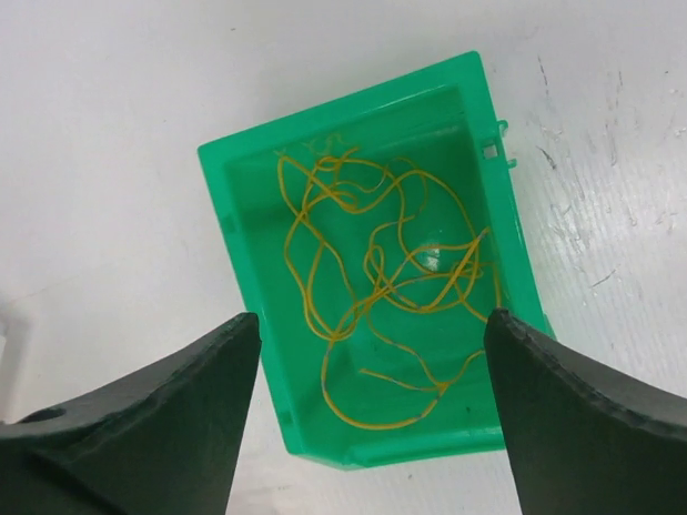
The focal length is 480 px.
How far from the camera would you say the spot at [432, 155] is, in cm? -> 24.8 cm
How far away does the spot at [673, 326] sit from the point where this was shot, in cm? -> 23.1 cm
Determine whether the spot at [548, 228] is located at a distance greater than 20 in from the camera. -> No
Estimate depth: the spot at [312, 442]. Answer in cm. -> 21.9 cm
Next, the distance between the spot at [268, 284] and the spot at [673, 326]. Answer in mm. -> 203 mm
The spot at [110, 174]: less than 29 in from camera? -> Yes
